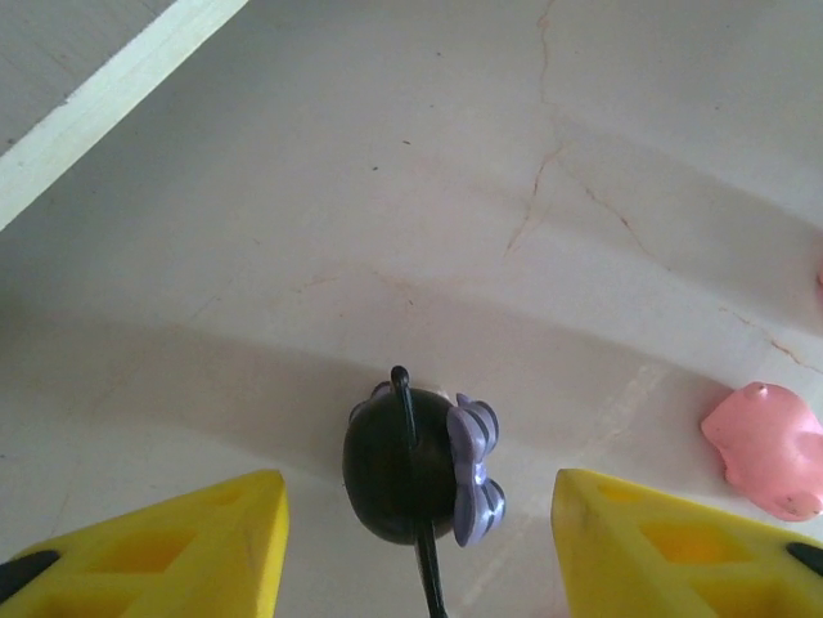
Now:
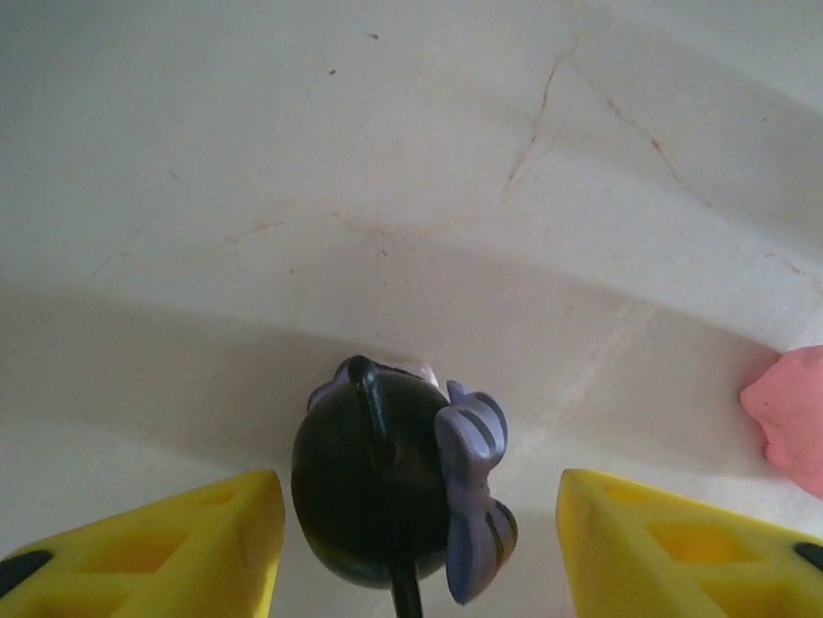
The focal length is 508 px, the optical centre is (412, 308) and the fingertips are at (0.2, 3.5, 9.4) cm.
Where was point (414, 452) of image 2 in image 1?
[431, 440]
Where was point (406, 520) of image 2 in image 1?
[426, 488]
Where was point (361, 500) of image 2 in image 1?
[395, 472]
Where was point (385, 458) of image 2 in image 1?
[412, 440]
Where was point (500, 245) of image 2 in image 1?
[501, 297]
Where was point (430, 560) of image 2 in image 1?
[442, 523]
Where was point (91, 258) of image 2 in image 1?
[195, 302]
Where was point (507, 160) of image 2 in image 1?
[506, 233]
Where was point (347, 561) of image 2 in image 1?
[383, 518]
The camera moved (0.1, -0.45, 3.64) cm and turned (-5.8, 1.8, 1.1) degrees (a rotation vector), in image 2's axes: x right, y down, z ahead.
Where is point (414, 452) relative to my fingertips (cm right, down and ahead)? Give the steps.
In image 1: (431, 440)
Lens distortion: small
Corrected for the turn = (431, 440) rotated by (5.8, -1.8, -1.1) degrees = (417, 386)
Parallax in y = 386 - 452 = -66 px
Pixels from centre = 386 - 308 = 78 px
Depth = (focal length * move down - pixels from centre * move ahead) / parallax = (508 * (-0.45) - 78 * 3.64) / (-66) = (-228.6 - 283.92) / (-66) = -512.52 / (-66) = 7.8 cm
Right of the camera = (x - centre x) * depth / focal length = (414 - 412) * 7.8 / 508 = 0.0 cm
Down from the camera = (y - centre y) * depth / focal length = (452 - 308) * 7.8 / 508 = 2.2 cm
Offset = (right, down, depth) - fingertips = (0.0, 2.2, 7.8) - (0.2, 3.5, 9.4) = (-0.2, -1.3, -1.6) cm
Would the fingertips close on that exact spot? no
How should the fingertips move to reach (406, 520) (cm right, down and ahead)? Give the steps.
In image 1: (426, 488)
Lens distortion: small
Corrected for the turn = (426, 488) rotated by (5.8, -1.8, -1.1) degrees = (413, 432)
Parallax in y = 432 - 520 = -88 px
Pixels from centre = 432 - 308 = 124 px
Depth = (focal length * move down - pixels from centre * move ahead) / parallax = (508 * (-0.45) - 124 * 3.64) / (-88) = (-228.6 - 451.36) / (-88) = -679.96 / (-88) = 7.7 cm
Right of the camera = (x - centre x) * depth / focal length = (406 - 412) * 7.7 / 508 = -0.1 cm
Down from the camera = (y - centre y) * depth / focal length = (520 - 308) * 7.7 / 508 = 3.2 cm
Offset = (right, down, depth) - fingertips = (-0.1, 3.2, 7.7) - (0.2, 3.5, 9.4) = (-0.3, -0.3, -1.7) cm
Would the fingertips close on that exact spot? yes
